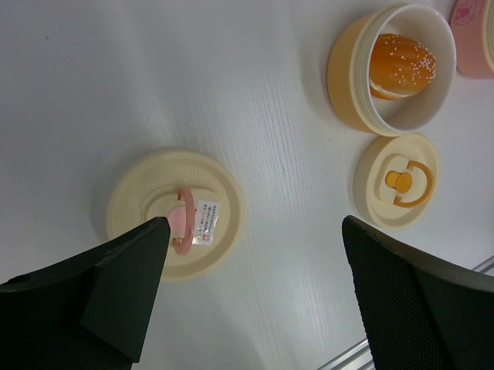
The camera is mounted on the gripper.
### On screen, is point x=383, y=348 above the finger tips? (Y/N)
N

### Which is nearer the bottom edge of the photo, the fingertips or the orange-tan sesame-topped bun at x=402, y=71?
the fingertips

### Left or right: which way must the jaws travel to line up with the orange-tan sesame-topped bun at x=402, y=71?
right

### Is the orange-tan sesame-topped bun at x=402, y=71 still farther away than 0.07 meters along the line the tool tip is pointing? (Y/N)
Y

